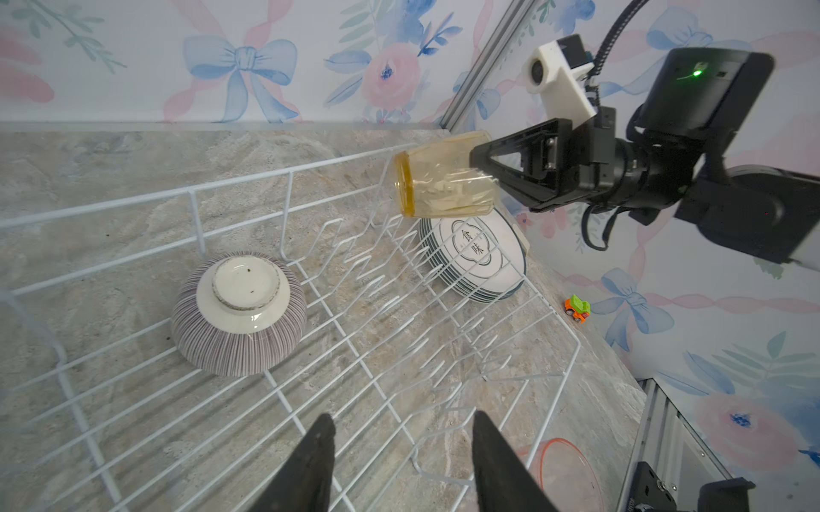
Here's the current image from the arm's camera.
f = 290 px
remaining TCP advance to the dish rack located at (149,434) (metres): 0.087
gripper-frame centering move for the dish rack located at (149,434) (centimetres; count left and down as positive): 19.8, 12.7
